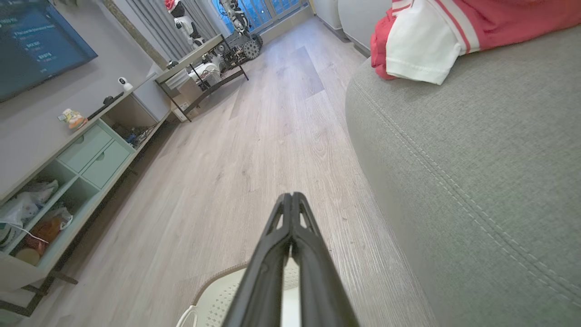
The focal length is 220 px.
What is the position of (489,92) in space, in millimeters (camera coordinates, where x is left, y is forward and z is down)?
(-213, 239, -77)

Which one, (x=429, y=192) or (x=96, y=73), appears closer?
(x=429, y=192)

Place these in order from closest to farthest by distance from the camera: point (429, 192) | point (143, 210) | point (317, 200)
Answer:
point (429, 192), point (317, 200), point (143, 210)

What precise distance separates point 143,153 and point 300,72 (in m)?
1.745

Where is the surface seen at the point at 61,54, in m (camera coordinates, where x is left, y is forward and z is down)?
(1.842, 1.751, -0.881)

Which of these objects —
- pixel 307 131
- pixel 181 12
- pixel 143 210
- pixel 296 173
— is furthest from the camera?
pixel 181 12

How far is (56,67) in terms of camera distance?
66.33 inches

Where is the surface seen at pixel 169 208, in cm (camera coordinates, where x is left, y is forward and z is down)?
(63.0, 119.0, 23.5)

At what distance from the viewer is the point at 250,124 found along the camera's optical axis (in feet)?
4.825

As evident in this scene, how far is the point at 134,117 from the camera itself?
2053mm

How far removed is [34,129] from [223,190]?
4.964ft

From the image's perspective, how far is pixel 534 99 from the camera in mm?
204

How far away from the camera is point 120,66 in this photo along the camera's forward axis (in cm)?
234.6

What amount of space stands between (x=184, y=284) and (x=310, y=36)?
96.94 inches

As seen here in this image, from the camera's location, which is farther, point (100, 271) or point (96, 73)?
point (96, 73)

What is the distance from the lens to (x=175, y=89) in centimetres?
212.3

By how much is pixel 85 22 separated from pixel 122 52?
0.391 meters

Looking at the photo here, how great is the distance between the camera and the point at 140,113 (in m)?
2.019

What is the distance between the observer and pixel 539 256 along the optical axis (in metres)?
0.149

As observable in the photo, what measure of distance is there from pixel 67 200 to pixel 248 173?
1.304 metres

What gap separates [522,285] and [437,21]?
0.890 ft

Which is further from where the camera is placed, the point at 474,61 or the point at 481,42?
the point at 474,61

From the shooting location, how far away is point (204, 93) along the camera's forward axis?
2337 mm
